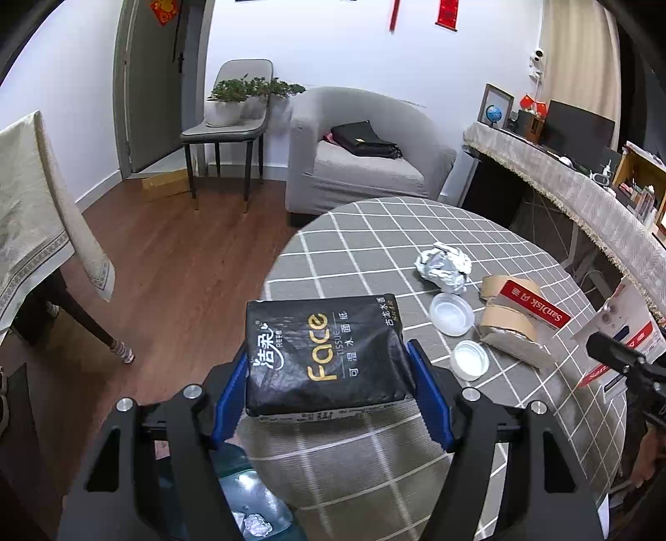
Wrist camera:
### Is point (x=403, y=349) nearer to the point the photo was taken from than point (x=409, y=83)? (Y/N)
Y

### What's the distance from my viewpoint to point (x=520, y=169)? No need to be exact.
912 mm

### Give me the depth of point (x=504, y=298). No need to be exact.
180 mm

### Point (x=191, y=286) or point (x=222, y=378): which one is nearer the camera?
Point (x=222, y=378)

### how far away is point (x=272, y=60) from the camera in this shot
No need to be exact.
1076 mm

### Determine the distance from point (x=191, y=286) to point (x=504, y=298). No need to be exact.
936 mm

